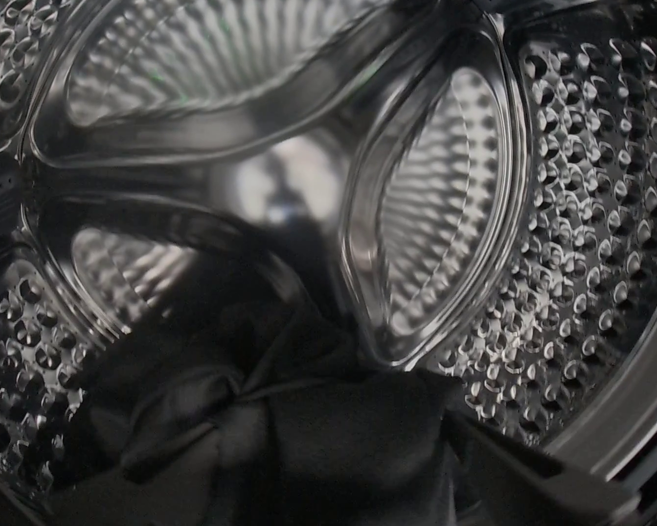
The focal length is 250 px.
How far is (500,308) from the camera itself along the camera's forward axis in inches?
9.98

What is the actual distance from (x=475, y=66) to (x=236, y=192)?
0.245 m

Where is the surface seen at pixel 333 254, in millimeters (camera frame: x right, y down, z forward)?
(4, -6, 199)

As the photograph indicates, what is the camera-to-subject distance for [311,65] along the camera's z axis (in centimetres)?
15.1

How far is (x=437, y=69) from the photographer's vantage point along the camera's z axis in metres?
0.175

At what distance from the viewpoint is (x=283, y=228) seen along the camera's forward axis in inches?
7.19

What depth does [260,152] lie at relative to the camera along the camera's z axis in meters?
0.160

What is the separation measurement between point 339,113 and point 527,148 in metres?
0.210

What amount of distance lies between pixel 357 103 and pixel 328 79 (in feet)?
0.085

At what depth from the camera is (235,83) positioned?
0.149 m

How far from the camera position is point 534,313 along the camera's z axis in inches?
8.32

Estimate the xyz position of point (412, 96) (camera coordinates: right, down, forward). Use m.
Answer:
(0.063, -0.130, 0.173)

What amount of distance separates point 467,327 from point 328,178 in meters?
0.242

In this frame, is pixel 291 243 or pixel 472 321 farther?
pixel 472 321

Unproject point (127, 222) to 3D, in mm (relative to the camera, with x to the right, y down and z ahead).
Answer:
(-162, -35, 174)

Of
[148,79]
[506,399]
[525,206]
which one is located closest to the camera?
[148,79]

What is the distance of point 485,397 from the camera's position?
0.700 ft

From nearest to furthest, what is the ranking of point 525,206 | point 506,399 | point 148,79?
1. point 148,79
2. point 506,399
3. point 525,206

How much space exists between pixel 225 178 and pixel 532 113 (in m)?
0.291

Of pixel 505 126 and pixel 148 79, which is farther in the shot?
pixel 505 126

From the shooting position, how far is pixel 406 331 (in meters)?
0.297

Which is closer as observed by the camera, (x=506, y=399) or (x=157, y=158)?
(x=157, y=158)

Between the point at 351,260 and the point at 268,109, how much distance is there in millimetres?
127
